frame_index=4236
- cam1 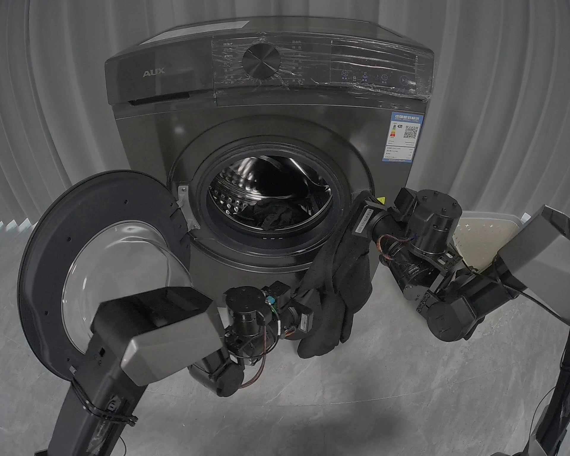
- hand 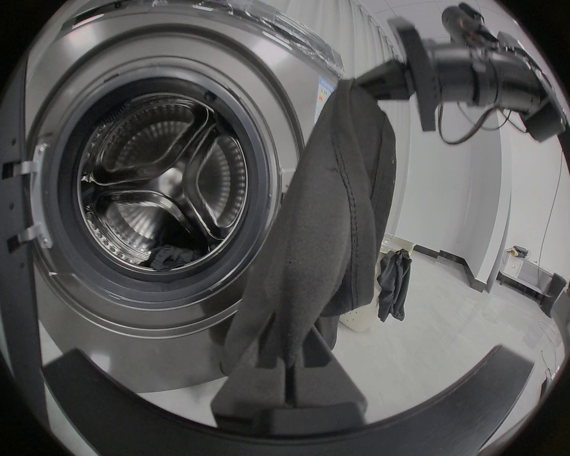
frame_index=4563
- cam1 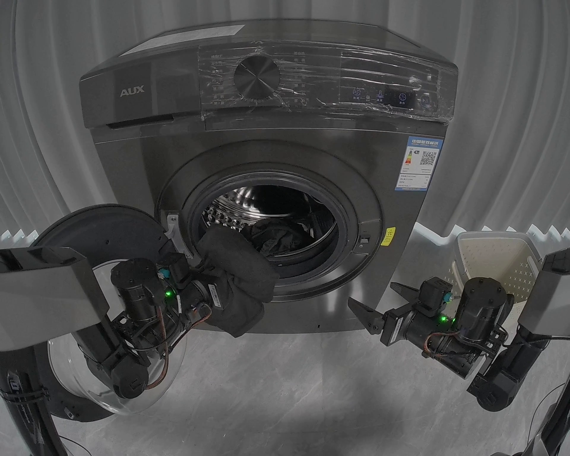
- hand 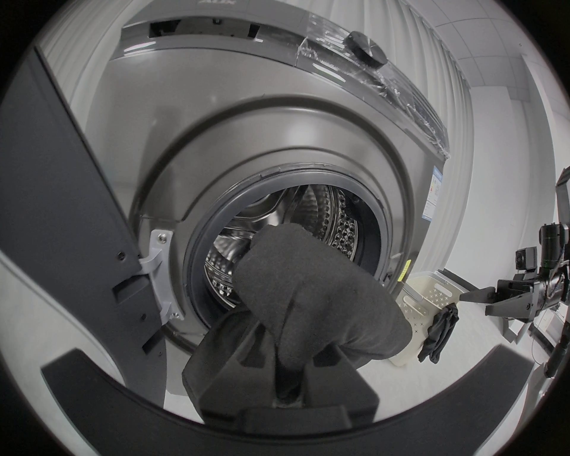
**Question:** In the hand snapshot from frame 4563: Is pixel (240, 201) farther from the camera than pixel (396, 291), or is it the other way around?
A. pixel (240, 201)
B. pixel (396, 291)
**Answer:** B.

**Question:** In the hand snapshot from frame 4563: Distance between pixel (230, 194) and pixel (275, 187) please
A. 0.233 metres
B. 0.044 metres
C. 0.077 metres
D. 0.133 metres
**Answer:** B.

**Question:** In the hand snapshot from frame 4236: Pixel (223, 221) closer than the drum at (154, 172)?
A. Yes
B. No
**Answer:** B.

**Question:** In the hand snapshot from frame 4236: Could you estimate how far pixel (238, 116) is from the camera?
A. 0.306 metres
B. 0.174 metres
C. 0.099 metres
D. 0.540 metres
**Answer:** B.

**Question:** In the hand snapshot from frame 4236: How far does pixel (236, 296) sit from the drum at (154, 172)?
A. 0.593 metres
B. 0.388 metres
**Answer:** B.

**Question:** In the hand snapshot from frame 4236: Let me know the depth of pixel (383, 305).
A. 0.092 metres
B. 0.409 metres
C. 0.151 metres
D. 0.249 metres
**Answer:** B.

